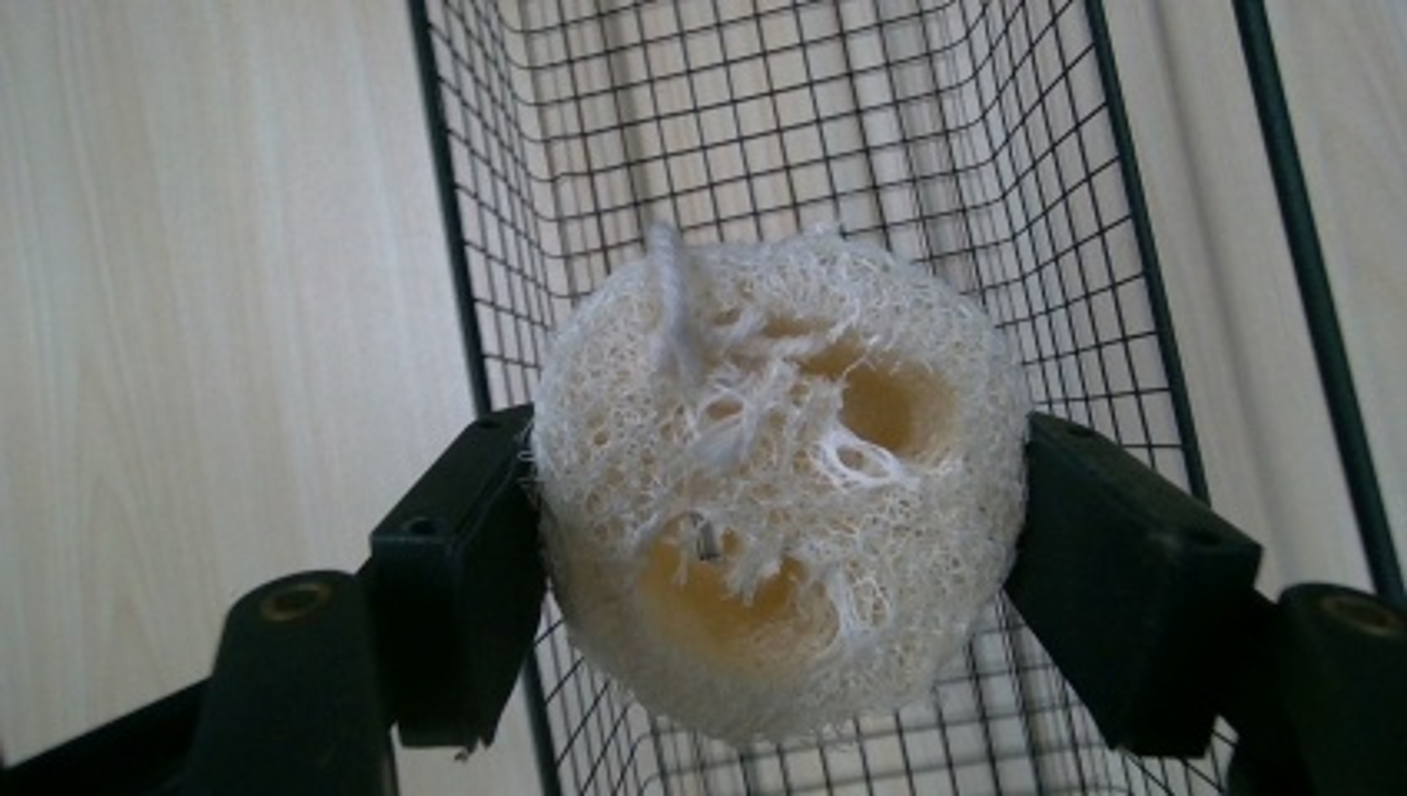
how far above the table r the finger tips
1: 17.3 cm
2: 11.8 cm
2
